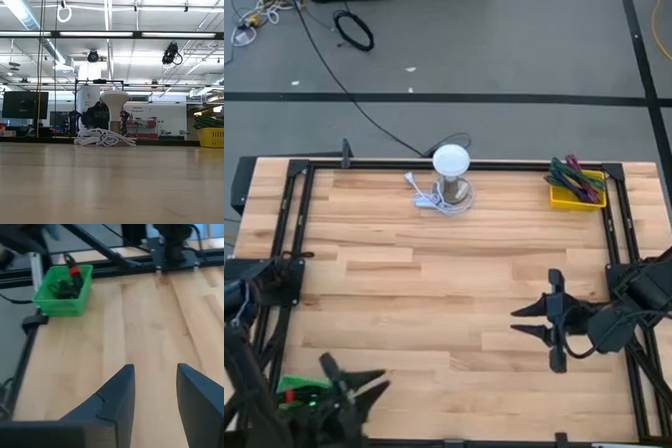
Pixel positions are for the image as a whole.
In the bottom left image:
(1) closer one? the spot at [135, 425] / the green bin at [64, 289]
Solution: The spot at [135, 425].
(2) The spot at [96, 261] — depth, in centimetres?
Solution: About 71.2 cm.
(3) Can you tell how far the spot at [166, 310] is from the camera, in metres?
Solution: About 0.536 m.
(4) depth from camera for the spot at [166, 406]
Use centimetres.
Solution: About 36.7 cm.
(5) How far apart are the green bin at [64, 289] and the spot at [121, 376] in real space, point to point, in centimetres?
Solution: About 51.2 cm.
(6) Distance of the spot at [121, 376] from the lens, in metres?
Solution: About 0.088 m.
